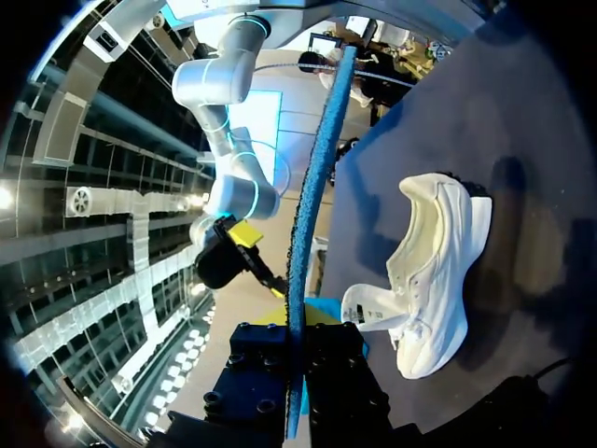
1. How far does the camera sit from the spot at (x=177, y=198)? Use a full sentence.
In camera coordinates, the spot at (x=177, y=198) has a depth of 5256 mm.
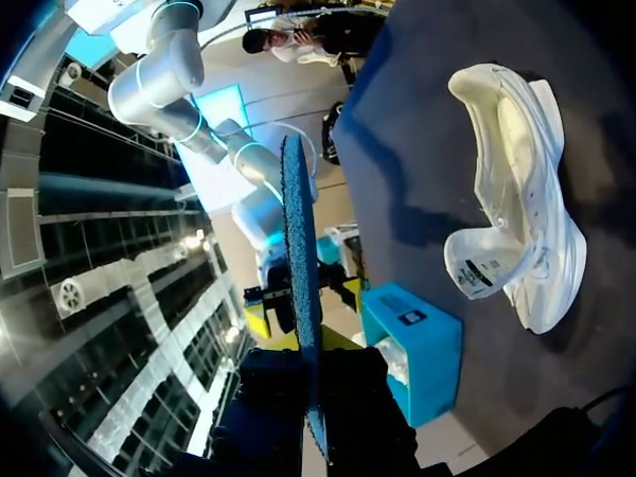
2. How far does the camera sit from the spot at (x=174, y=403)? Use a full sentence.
In camera coordinates, the spot at (x=174, y=403) has a depth of 3120 mm.
